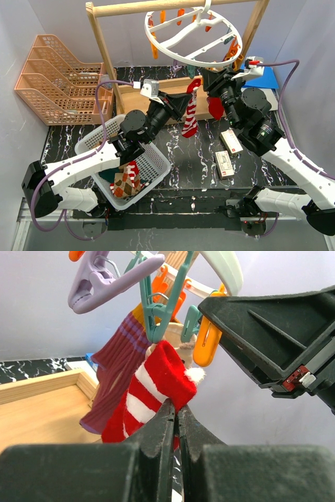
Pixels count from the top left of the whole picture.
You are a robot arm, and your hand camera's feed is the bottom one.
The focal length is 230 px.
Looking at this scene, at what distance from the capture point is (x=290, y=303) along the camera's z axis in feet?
0.51

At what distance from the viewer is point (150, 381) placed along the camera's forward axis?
152mm

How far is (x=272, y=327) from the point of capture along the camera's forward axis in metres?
0.15

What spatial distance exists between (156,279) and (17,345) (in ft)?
1.52

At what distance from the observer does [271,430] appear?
623 millimetres

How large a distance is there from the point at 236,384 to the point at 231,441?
0.19 metres

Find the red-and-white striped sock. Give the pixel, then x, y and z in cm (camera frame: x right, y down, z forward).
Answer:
(158,384), at (-0.6, 0.5, 14.7)

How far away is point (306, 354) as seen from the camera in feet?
0.46

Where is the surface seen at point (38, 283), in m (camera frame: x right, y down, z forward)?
(-0.308, -0.224, 0.555)

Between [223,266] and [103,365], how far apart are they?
1.158 feet

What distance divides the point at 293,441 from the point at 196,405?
318 millimetres

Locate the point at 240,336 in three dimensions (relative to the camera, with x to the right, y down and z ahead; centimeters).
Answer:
(5.3, -2.9, 16.0)

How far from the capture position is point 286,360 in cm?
15.1

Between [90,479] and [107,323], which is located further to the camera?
[107,323]

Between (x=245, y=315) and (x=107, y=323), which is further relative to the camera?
(x=107, y=323)

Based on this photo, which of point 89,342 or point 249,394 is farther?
point 89,342

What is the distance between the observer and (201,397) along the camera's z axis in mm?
760

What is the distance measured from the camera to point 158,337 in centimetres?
17.6
